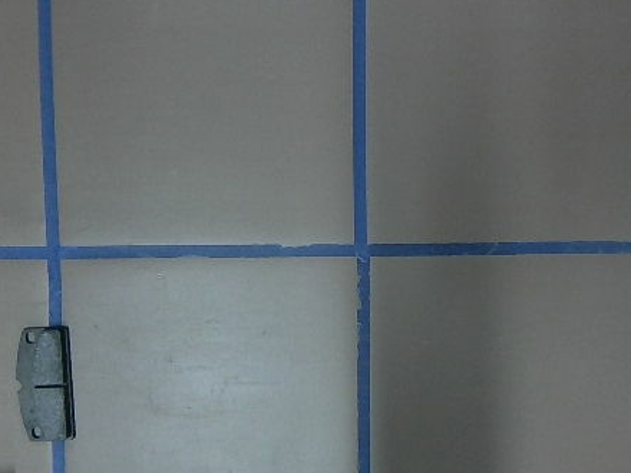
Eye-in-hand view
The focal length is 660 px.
Determine whether the spot at pixel x=261, y=407 is positioned at a distance of less than 0.7m from the camera.
(A) Yes
(B) No
A
From where this photo was taken, how far away is the spot at pixel x=310, y=240?
(A) 0.53m
(B) 0.27m
A
Looking at this photo, what's the depth of the spot at pixel x=168, y=156?
(A) 0.86m
(B) 0.53m
B
Along the viewing direction, how far away is the spot at pixel x=475, y=377?
(A) 1.14m
(B) 0.52m
B
Estimate the camera's range to the spot at pixel x=188, y=179.
(A) 1.11m
(B) 0.53m
(C) 2.33m
B
Estimate how far the spot at pixel x=168, y=156 lies from the spot at pixel x=3, y=211 in the physical scene.
(A) 0.03m
(B) 0.13m
(C) 0.08m
(D) 0.05m
B
